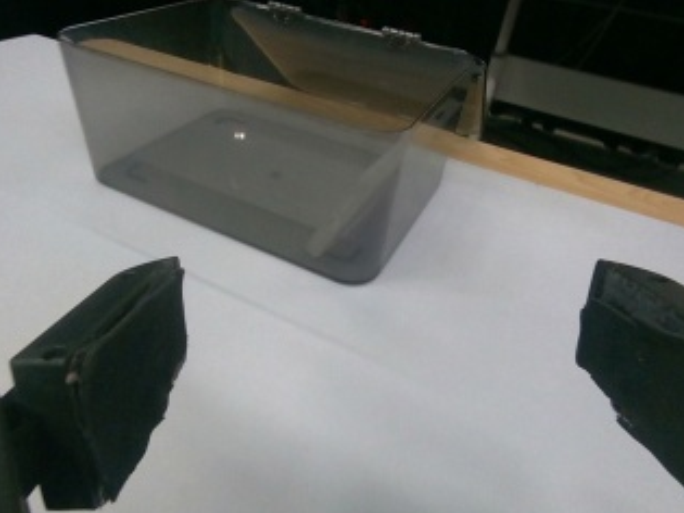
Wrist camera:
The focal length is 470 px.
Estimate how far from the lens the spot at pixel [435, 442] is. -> about 21.0 cm
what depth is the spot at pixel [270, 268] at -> about 28.5 cm
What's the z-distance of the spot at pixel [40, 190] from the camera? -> about 32.2 cm
